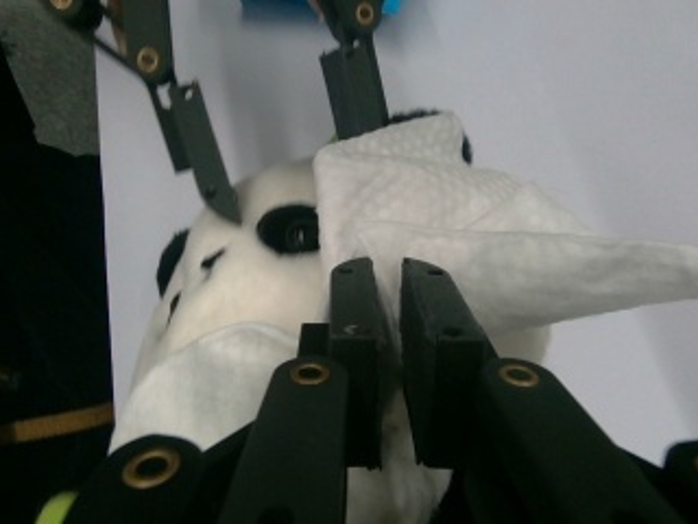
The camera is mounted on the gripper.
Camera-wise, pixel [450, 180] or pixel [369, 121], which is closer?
Of pixel [369, 121] and pixel [450, 180], the one nearer the lens is pixel [450, 180].
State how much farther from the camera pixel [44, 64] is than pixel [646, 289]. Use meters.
How much farther pixel [44, 64] is than pixel [646, 289] from the camera: 1.030 m.
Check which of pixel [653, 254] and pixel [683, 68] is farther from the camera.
Looking at pixel [653, 254] and pixel [683, 68], the one further back is pixel [683, 68].
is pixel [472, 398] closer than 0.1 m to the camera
yep
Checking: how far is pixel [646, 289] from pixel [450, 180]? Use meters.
The segment joining pixel [646, 289] and pixel [450, 180] has a length of 0.044 m.
